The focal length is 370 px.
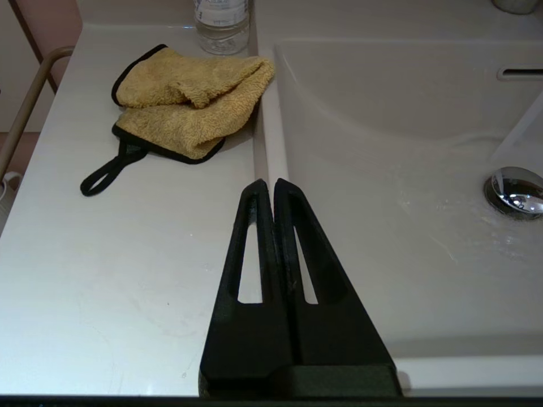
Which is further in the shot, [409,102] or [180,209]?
[409,102]

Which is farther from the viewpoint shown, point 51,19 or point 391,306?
point 51,19

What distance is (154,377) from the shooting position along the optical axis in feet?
0.755

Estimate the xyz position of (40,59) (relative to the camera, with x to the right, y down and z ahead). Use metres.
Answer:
(-0.365, -0.228, 0.545)

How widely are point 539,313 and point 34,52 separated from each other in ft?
2.340

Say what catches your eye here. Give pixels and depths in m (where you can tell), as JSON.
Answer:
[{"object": "clear plastic bottle", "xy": [221, 19]}, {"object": "sink basin", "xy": [385, 170], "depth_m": 0.441}, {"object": "mustard-yellow towel", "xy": [186, 107], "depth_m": 0.330}, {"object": "chrome drain plug", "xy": [519, 189], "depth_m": 0.424}, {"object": "cream counter", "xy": [101, 271], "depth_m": 0.272}]

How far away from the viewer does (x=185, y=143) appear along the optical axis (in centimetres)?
32.1

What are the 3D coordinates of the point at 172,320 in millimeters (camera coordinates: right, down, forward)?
(-71, 84, 255)

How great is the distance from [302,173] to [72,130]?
244 mm

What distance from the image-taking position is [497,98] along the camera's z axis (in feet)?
1.531

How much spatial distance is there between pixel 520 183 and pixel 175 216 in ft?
1.240

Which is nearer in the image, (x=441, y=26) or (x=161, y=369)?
(x=161, y=369)

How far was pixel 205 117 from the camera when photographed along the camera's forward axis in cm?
31.6

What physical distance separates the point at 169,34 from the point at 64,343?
15.80 inches

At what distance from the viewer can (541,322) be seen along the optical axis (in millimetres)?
342

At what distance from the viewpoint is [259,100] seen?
1.038 feet

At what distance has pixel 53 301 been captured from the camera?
10.00 inches

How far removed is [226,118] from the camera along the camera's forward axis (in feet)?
1.025
